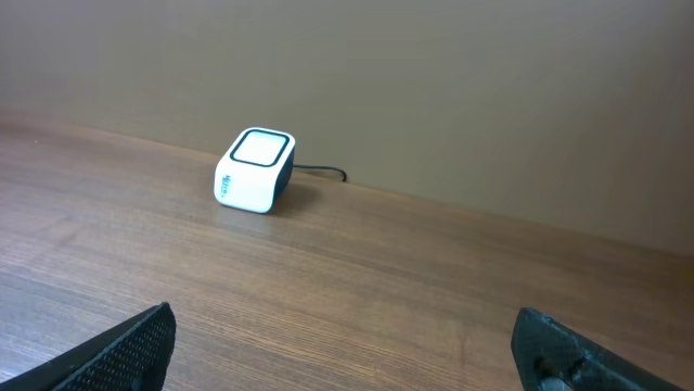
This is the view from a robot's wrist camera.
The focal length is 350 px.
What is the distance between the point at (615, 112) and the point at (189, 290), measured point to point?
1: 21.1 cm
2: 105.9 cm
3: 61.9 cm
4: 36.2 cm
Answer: 3
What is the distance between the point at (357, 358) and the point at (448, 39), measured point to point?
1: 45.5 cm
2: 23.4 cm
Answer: 1
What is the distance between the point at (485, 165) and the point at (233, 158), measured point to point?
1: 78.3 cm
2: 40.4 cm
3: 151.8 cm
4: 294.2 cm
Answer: 2
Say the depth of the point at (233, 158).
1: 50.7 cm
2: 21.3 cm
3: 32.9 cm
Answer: 1
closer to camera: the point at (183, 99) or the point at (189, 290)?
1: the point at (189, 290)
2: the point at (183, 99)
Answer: 1
